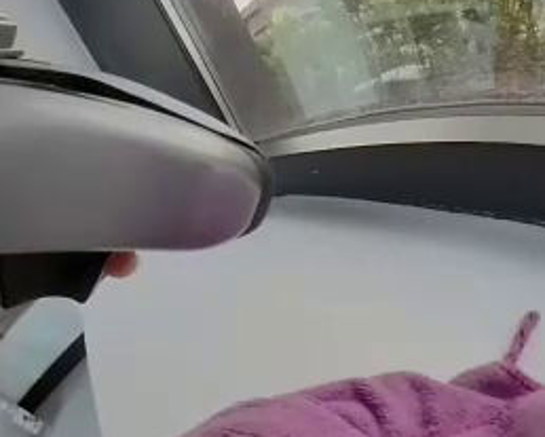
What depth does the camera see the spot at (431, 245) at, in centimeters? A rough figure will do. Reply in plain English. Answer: It's roughly 20 centimeters from the lens.
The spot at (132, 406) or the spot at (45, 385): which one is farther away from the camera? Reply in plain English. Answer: The spot at (45, 385) is deeper.
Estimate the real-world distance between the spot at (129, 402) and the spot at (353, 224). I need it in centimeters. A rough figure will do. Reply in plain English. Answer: They're about 24 centimeters apart.
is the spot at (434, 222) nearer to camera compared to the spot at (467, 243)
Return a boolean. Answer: False
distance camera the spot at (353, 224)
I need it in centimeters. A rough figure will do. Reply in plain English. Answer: Its depth is about 27 centimeters.
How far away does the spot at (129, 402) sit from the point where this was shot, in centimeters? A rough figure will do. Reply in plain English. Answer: Depth: 22 centimeters.
